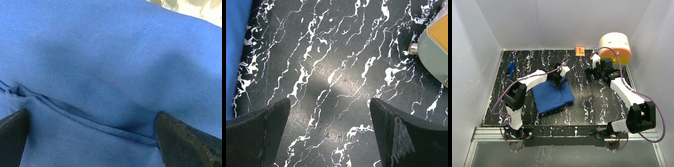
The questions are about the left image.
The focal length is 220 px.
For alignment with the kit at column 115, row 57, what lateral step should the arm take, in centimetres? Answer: Right: 1.4 cm
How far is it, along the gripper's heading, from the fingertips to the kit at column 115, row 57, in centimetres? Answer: Around 1.5 cm
